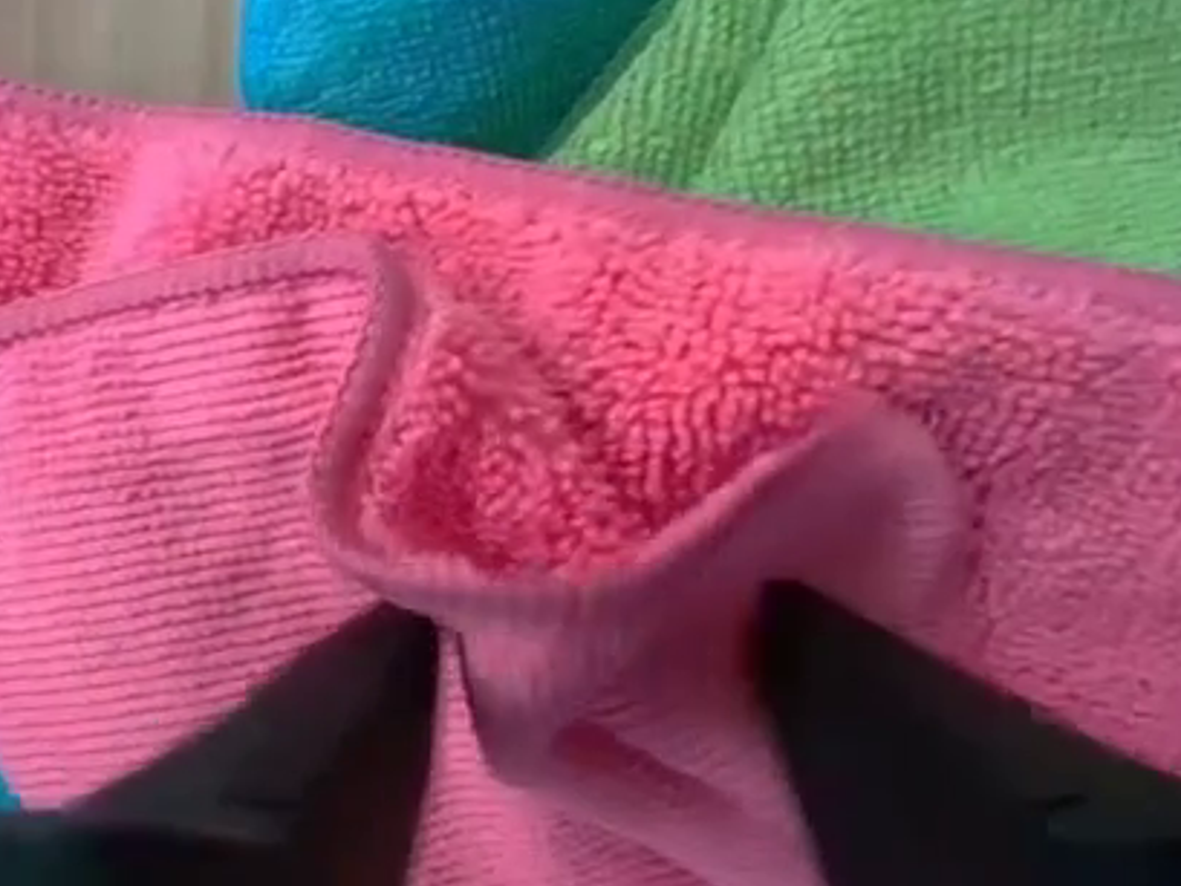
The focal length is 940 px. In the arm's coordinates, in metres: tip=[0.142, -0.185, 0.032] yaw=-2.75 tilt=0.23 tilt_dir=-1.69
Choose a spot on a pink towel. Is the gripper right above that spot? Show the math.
Pink towel: at (552, 489)
Spot straight below the gripper: (615, 629)
Offset right in the image ≈ -0.008 m
Offset up in the image ≈ 0.017 m
Image right, in the arm's axes = (cos(yaw), sin(yaw)) = (cos(-2.75), sin(-2.75)) = (-0.924, -0.382)
Image up, in the arm's axes = (-sin(yaw), cos(yaw)) = (0.382, -0.924)
Move = offset right · image right + offset up · image up = -0.008 · (-0.924, -0.382) + 0.017 · (0.382, -0.924) = (0.014, -0.013) m
Target = tip + move = (0.142, -0.185) + (0.014, -0.013) = (0.156, -0.198) m
Distance to move = √(0.014² + (-0.013)²) = 0.019 m
Lined up (within 0.02 m)? 0.019 < 0.02, so yes
